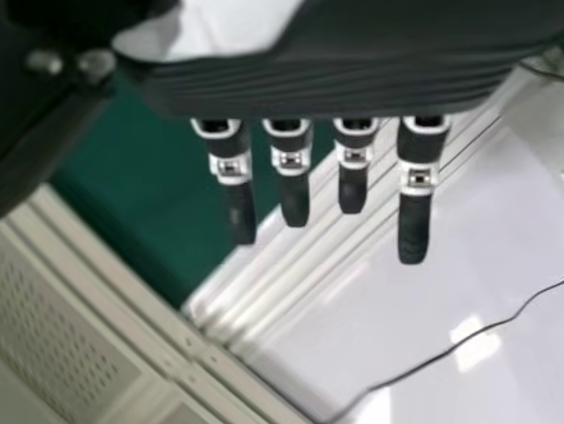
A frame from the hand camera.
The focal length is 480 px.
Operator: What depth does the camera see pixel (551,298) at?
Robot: 50.8 centimetres.
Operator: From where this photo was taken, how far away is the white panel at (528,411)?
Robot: 56.3 centimetres.
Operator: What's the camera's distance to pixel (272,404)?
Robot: 66.4 centimetres.
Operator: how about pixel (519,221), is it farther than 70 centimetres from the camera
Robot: No.
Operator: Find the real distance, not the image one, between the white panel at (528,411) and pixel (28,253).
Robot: 75.5 centimetres.
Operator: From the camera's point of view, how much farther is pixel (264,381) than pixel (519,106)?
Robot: 22.0 centimetres.
